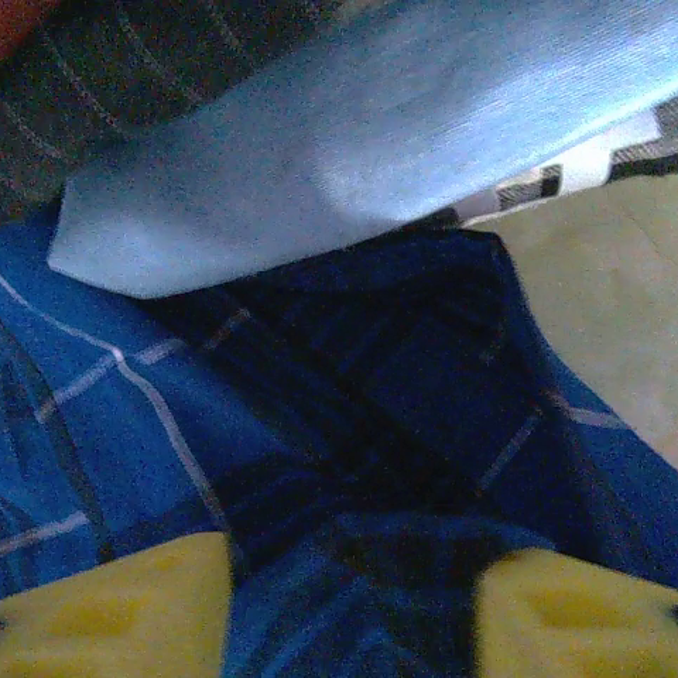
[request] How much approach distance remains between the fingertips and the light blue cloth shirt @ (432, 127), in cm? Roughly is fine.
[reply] 3
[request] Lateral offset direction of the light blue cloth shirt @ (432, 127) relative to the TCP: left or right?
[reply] right
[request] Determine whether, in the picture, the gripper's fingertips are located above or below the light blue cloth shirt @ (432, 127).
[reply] below
